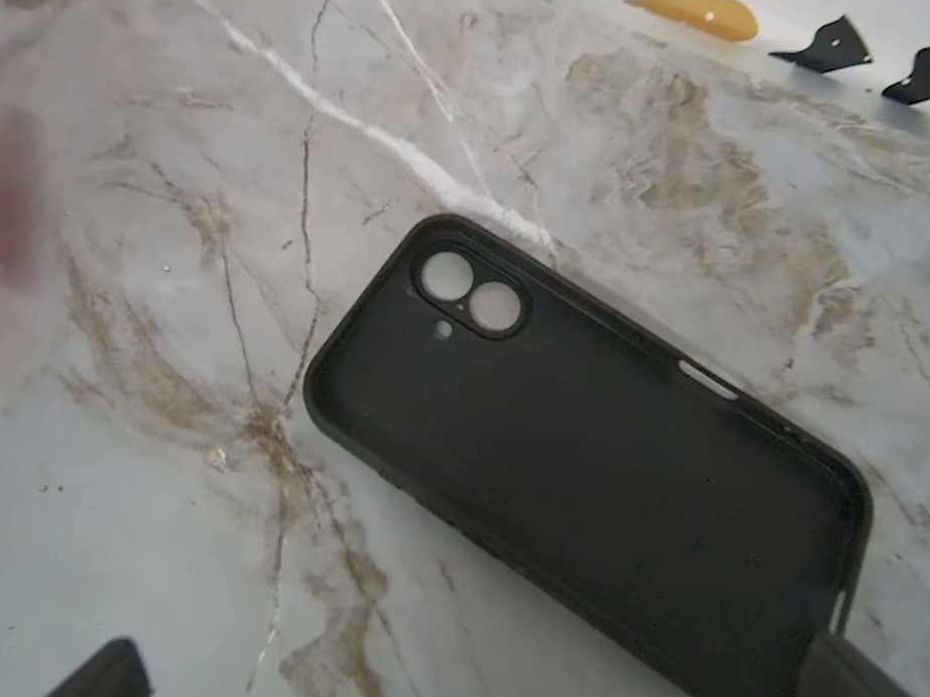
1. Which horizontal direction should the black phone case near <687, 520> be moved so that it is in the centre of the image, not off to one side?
left
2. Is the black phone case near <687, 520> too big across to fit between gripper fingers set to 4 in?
no
